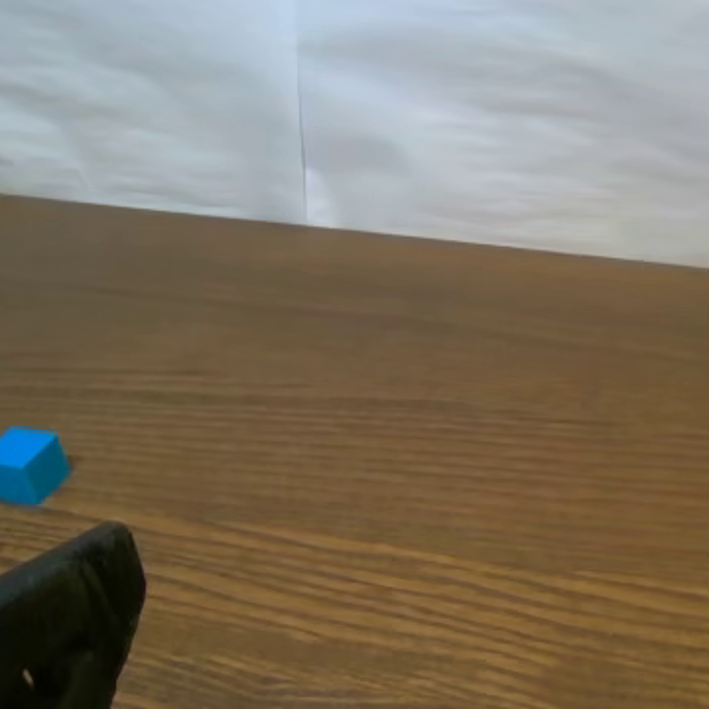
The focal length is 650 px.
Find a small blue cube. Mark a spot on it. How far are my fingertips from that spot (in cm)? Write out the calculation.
Where the fingertips would meet: pixel (454, 559), depth ≈ 9.9 cm
Small blue cube: pixel (24, 463), depth ≈ 31.5 cm
Ahead = object depth - fingertip depth = 31.5 - 9.9 = 21.6 cm
Right of the fingertips ≈ -21.1 cm
Down from the fingertips ≈ 2.0 cm
Total distance = √(ahead² + right² + down²) = √(21.6² + (-21.1)² + 2.0²) = 30.3 cm
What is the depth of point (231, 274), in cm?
55.2
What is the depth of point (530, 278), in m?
0.576
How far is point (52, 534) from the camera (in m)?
0.309
